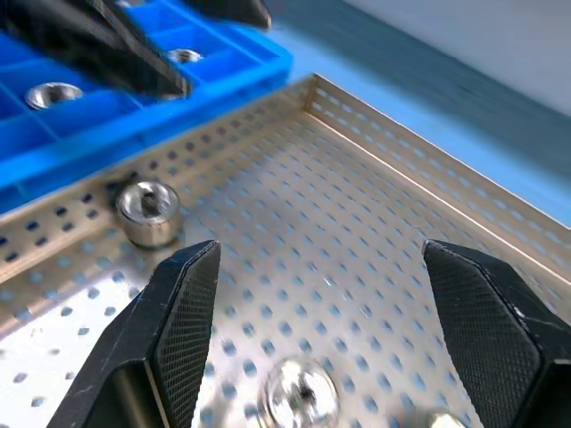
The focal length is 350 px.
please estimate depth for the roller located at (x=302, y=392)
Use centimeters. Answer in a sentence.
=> In camera coordinates, the roller located at (x=302, y=392) has a depth of 18.6 cm.
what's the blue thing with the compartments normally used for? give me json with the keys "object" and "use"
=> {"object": "blue divided tray", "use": "sorting and storing small parts"}
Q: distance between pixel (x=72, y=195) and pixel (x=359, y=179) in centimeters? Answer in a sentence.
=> The direct distance between pixel (x=72, y=195) and pixel (x=359, y=179) works out to 22.0 cm.
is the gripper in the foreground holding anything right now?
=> No, its black fingers are open with nothing gripped between them.
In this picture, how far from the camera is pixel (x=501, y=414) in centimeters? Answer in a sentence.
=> Along the camera's viewing axis, pixel (x=501, y=414) is 6.6 cm out.
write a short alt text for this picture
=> Black gripper fingers over a perforated metal tray with shiny metal cylinders, beside a blue divided tray.
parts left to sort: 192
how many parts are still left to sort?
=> There are 192 parts left to sort.
